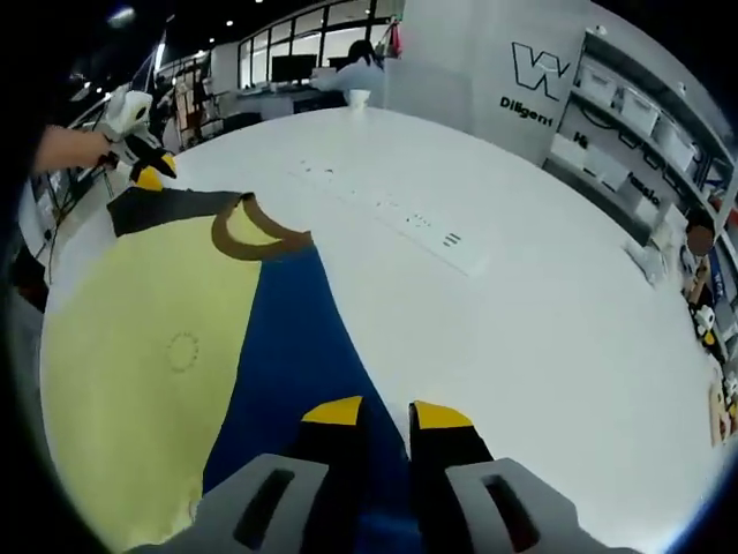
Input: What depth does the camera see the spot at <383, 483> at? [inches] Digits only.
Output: 4.0
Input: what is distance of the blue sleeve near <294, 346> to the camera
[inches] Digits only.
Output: 5.8
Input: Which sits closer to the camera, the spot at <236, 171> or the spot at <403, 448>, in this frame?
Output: spot at <403, 448>
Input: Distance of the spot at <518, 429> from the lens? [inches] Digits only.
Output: 4.9
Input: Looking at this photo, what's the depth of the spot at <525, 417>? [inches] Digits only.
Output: 5.2
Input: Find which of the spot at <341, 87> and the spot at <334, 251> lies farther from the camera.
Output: spot at <341, 87>
